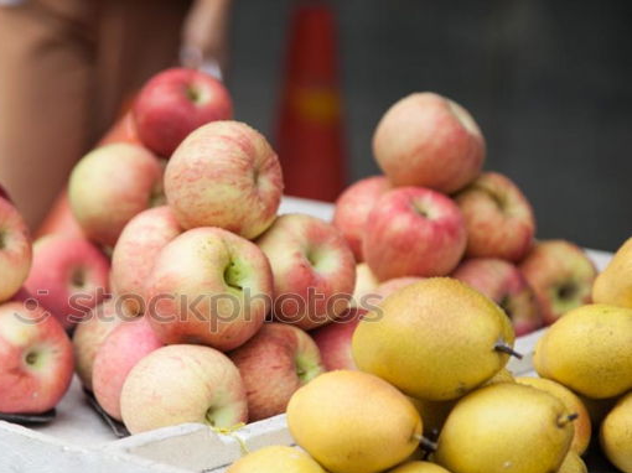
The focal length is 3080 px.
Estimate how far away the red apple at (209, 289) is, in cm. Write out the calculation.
Edge pixels: (145, 289), (272, 289)
Physical size ≈ 7.9 cm
Size in pixels = 272 - 145 = 127 px
Depth = focal length * physical size / size in pixels = 3080 * 7.9 / 127 = 191.6 cm
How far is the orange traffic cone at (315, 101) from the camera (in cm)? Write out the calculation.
Edge pixels: (301, 2), (314, 199)
Physical size ≈ 24.2 cm
Size in pixels = sqrt((314 - 301)^2 + (199 - 2)^2) = 197 px
Depth = focal length * physical size / size in pixels = 3080 * 24.2 / 197 = 378.4 cm
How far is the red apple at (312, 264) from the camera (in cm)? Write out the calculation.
Edge pixels: (305, 214), (305, 329)
Physical size ≈ 7.4 cm
Size in pixels = 329 - 214 = 115 px
Depth = focal length * physical size / size in pixels = 3080 * 7.4 / 115 = 198.2 cm
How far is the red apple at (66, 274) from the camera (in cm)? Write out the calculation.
Edge pixels: (33, 243), (102, 301)
Physical size ≈ 6.0 cm
Size in pixels = sqrt((102 - 33)^2 + (301 - 243)^2) = 90 px
Depth = focal length * physical size / size in pixels = 3080 * 6.0 / 90 = 205.3 cm
